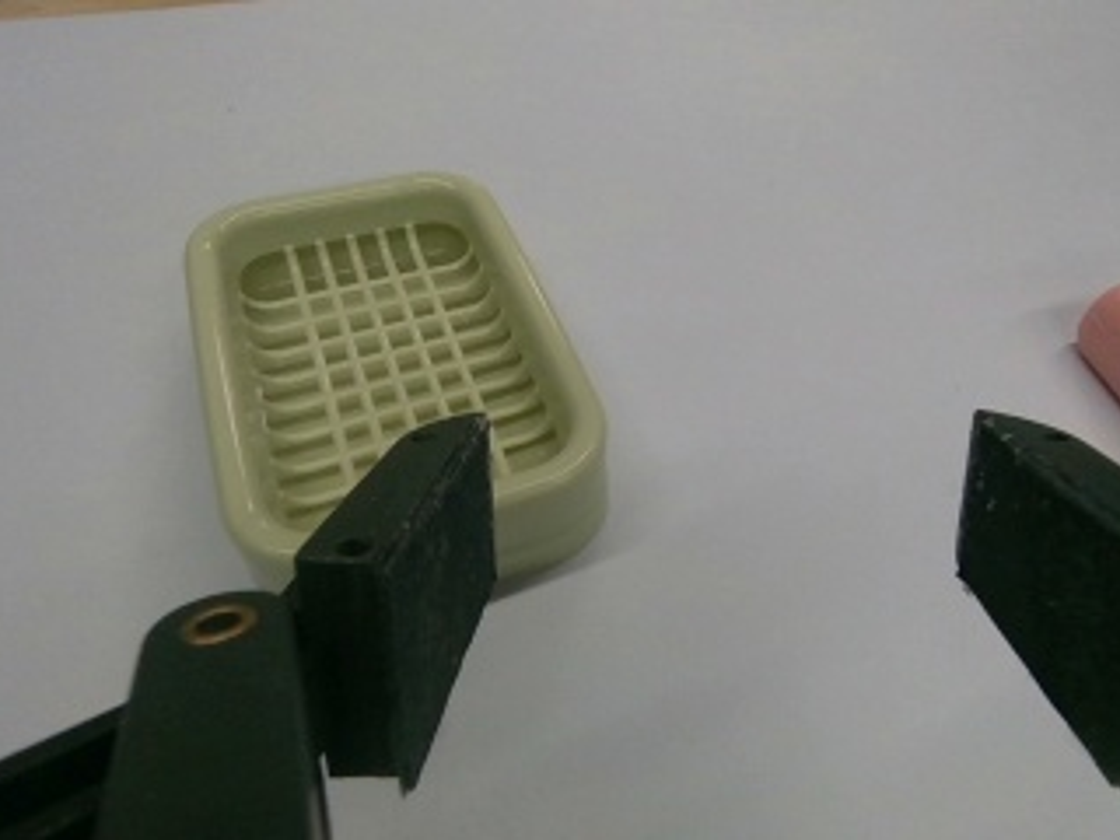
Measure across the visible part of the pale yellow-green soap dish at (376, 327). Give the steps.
True span ≈ 8.4 cm
Edges: (208, 410), (576, 360)
Span in the image = √((576 - 208)² + (410 - 360)²) = 371 px
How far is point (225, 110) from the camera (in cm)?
29.4
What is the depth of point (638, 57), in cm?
34.8
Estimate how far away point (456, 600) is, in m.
0.09
